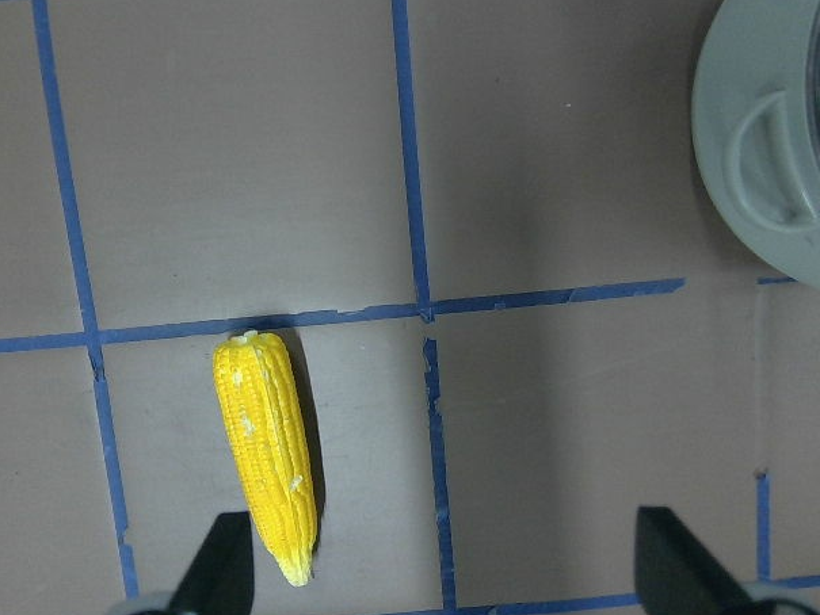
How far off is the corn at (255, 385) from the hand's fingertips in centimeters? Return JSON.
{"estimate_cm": 27}
